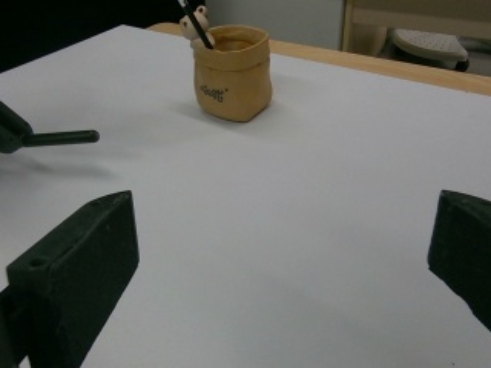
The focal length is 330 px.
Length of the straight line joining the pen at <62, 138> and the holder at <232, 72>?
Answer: 16.6 cm.
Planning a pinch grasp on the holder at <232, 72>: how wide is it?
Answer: 7.8 cm.
